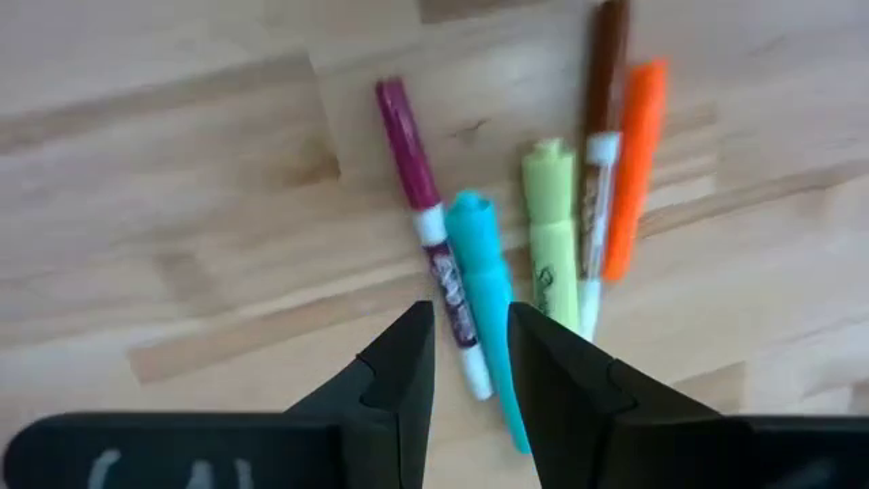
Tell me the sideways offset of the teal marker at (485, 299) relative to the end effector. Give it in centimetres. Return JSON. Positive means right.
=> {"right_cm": 0.9}
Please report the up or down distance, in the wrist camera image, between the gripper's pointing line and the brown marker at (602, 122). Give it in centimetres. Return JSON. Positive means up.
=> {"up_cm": 4.3}
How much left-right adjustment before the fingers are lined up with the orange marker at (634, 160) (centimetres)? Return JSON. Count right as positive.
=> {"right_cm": 6.9}
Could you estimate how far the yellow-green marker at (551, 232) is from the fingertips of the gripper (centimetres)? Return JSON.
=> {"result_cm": 7.9}
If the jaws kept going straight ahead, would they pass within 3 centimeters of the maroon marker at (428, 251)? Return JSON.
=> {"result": true}
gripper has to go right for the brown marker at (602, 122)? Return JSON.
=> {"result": true}
